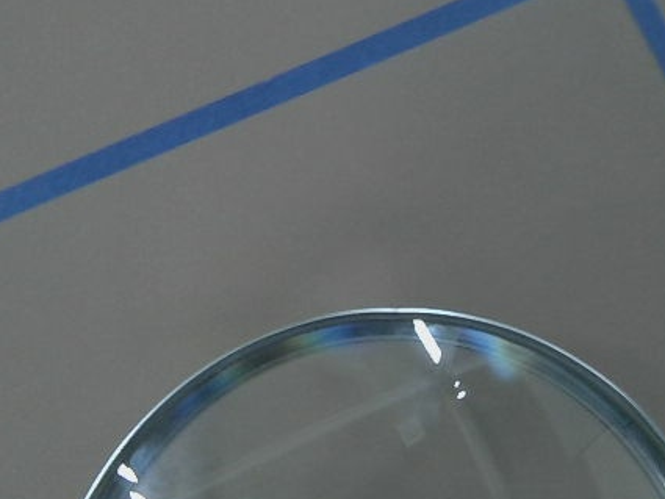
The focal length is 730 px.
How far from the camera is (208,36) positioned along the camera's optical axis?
0.265m

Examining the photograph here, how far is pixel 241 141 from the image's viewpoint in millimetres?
257

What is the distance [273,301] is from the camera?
0.247 meters

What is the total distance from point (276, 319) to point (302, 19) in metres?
0.107

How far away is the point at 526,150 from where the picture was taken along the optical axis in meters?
0.254

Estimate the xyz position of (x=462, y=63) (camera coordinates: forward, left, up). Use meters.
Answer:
(0.260, -0.046, 0.066)

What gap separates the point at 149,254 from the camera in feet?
0.824

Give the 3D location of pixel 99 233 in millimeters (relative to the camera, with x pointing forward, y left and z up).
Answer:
(253, 80, 5)

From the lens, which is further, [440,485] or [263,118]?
[263,118]

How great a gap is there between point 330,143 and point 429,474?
11.8 centimetres

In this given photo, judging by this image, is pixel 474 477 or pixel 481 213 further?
pixel 481 213

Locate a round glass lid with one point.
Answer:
(379, 452)

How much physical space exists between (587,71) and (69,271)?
0.634 ft

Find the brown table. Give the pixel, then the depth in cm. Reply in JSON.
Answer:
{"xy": [99, 14], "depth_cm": 26.8}

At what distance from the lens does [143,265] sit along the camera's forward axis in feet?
0.822

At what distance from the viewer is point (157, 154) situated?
0.258 m

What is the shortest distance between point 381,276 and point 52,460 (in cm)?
12.5

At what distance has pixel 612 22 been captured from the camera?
26.2cm
